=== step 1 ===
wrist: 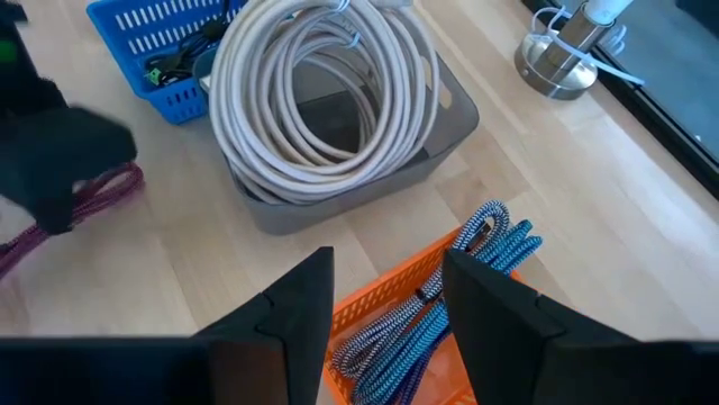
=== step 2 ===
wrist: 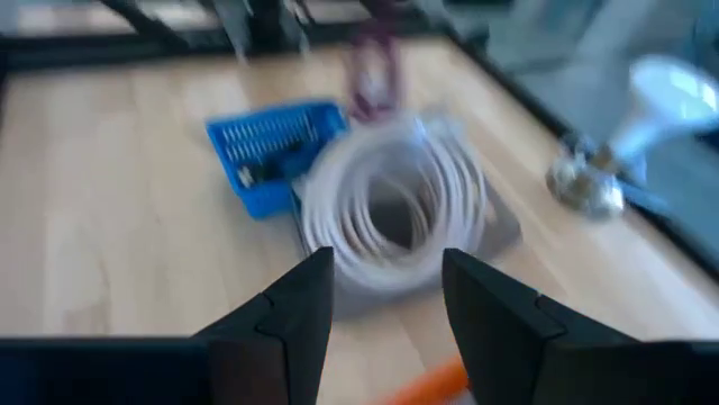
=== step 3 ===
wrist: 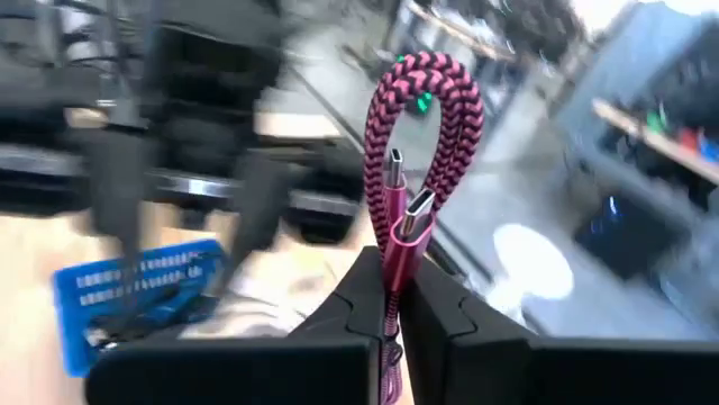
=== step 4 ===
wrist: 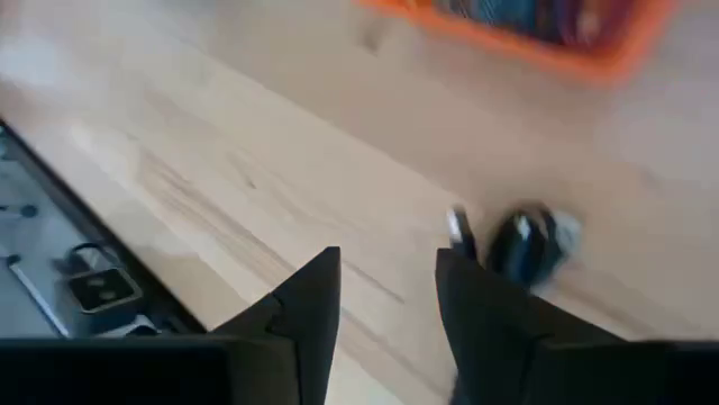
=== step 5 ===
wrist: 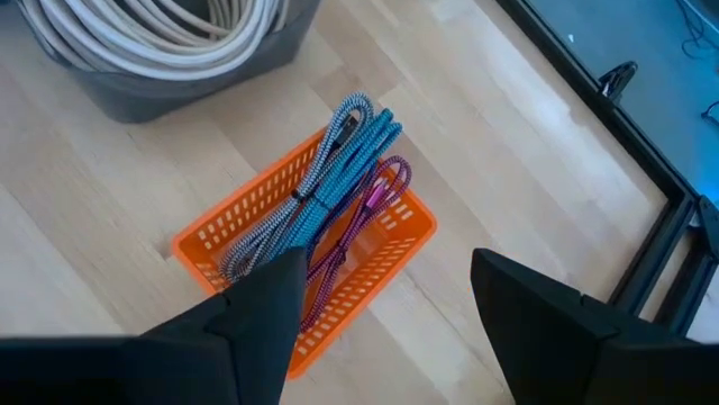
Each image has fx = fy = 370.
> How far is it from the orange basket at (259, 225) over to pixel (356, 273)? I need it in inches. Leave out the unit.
3.5
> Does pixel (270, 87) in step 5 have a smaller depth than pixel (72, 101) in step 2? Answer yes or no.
yes
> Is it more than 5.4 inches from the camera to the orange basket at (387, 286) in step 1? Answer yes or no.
yes
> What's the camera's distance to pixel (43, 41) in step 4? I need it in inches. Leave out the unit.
15.4
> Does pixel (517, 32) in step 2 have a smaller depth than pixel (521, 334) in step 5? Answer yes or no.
no
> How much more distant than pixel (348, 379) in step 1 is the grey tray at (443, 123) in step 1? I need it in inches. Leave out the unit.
4.3
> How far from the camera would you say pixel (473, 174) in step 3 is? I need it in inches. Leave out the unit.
119.2
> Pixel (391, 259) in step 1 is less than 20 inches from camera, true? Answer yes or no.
yes
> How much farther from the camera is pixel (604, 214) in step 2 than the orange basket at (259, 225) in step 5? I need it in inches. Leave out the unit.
8.7
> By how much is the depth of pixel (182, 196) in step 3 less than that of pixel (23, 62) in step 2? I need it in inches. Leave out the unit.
11.2
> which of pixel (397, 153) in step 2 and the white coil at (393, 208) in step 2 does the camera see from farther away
white coil at (393, 208) in step 2
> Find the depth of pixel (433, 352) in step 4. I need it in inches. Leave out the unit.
7.9
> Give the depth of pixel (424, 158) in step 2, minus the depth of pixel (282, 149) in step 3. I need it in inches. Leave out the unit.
-15.7
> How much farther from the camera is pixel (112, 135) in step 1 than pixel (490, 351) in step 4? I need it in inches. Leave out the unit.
4.7
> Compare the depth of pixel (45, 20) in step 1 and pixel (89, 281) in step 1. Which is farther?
pixel (45, 20) in step 1
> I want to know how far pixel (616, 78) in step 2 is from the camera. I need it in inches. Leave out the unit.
104.5
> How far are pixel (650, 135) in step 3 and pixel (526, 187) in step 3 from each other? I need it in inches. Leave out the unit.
37.8
